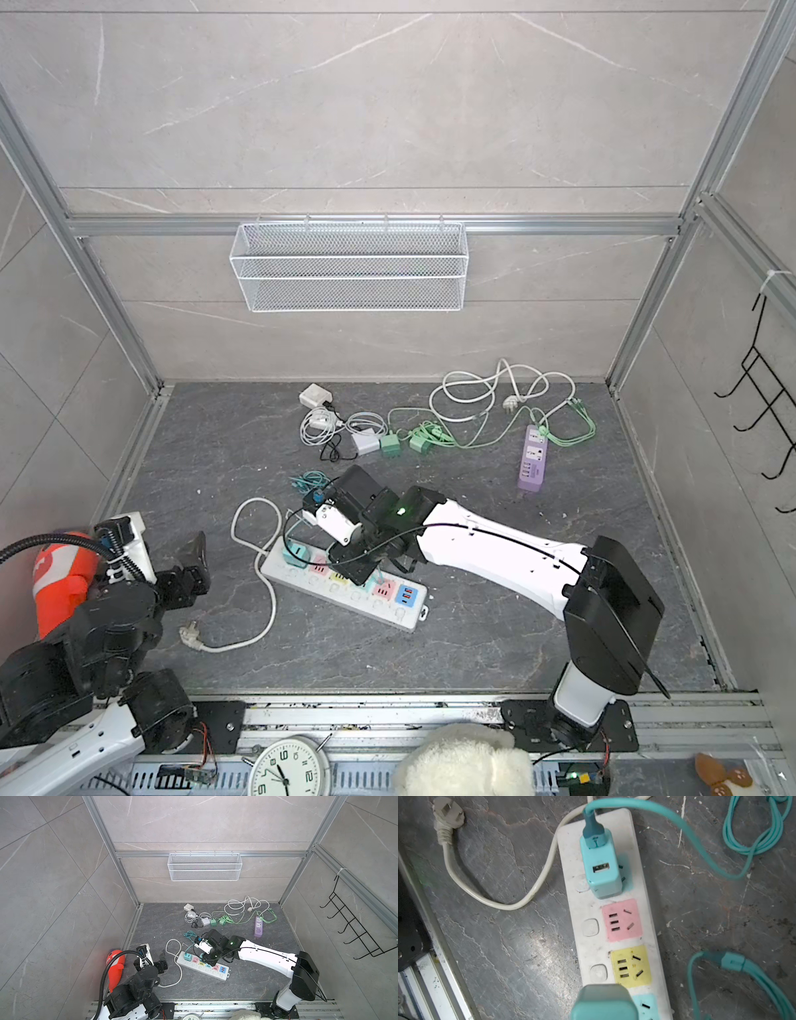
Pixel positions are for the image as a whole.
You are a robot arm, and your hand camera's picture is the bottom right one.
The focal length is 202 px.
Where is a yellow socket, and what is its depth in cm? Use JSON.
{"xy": [631, 966], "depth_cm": 18.8}
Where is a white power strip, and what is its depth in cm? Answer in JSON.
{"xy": [578, 907], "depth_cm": 19.8}
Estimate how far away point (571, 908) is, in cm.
20.0
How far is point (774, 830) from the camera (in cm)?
19.6
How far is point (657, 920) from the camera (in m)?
0.218
